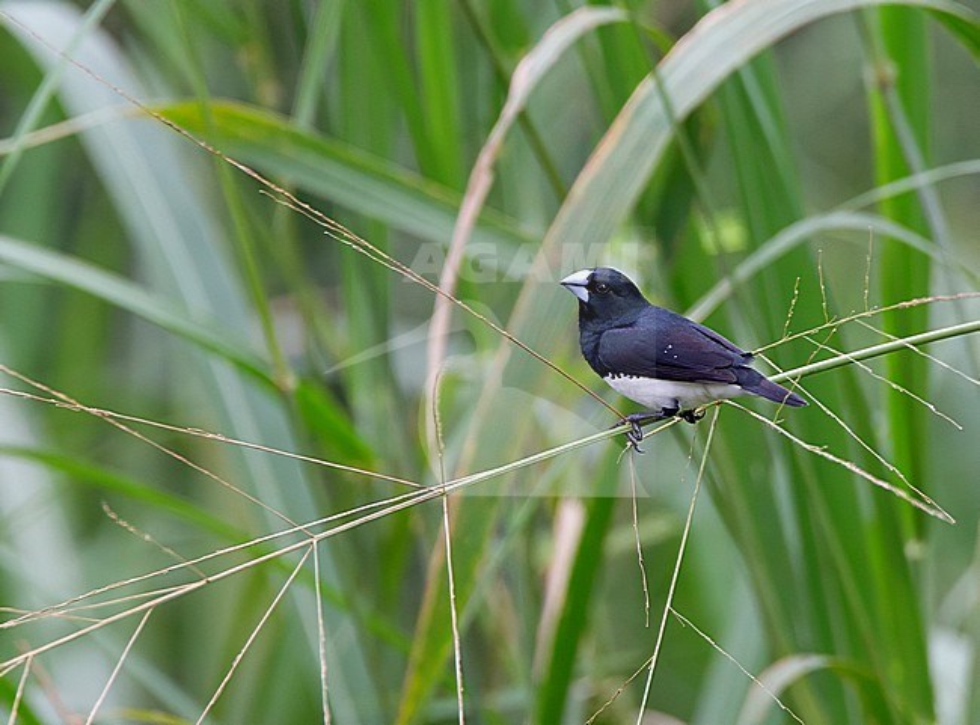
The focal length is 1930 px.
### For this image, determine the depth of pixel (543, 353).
35.2in

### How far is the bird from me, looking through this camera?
28.1in

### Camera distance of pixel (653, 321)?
28.2in

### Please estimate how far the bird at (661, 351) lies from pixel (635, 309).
0.8in

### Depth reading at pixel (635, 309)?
28.5in

